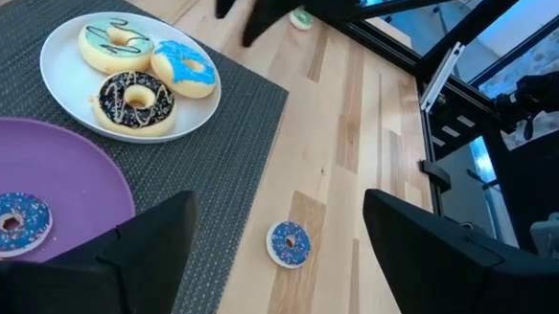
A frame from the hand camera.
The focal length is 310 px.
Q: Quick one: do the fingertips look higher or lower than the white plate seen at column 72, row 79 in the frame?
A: The fingertips are lower in the frame.
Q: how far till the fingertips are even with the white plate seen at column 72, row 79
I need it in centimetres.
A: Close to 23.9 centimetres.
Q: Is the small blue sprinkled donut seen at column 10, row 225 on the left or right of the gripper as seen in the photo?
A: My answer: left.
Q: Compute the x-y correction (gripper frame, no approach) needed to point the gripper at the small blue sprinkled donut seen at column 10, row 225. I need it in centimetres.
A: Move the gripper 19.6 centimetres to the left and 7.7 centimetres down.
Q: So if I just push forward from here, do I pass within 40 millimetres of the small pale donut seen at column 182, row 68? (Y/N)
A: N
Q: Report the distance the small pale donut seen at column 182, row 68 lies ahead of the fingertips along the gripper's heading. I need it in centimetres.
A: Around 26.5 centimetres to go.
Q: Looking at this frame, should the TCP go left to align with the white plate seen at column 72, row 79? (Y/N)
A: Y
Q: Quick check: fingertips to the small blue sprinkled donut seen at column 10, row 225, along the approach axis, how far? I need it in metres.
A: I'd say 0.103 metres.
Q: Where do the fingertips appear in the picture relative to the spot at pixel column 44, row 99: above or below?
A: In the picture, the fingertips are below the spot at pixel column 44, row 99.
